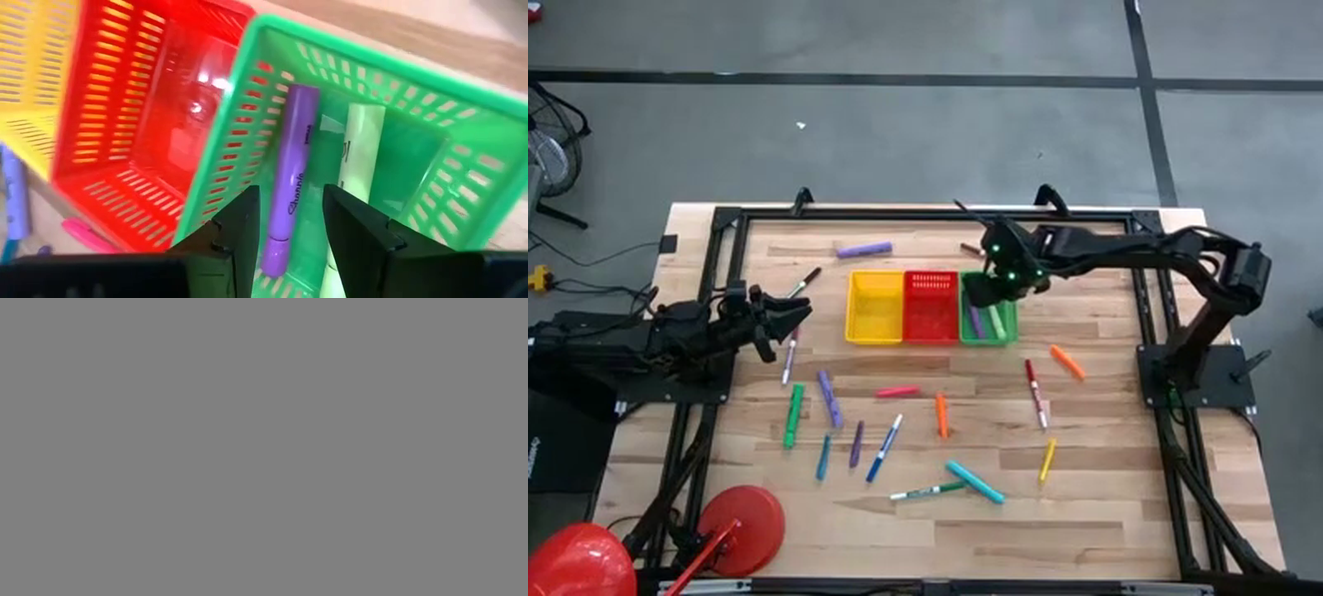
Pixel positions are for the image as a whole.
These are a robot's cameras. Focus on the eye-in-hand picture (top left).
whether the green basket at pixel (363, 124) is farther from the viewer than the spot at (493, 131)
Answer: Yes
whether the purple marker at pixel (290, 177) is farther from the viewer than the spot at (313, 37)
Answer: Yes
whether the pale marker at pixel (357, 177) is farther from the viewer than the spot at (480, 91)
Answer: Yes
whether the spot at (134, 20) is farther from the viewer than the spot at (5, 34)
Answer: No
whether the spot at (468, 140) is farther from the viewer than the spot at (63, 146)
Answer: No
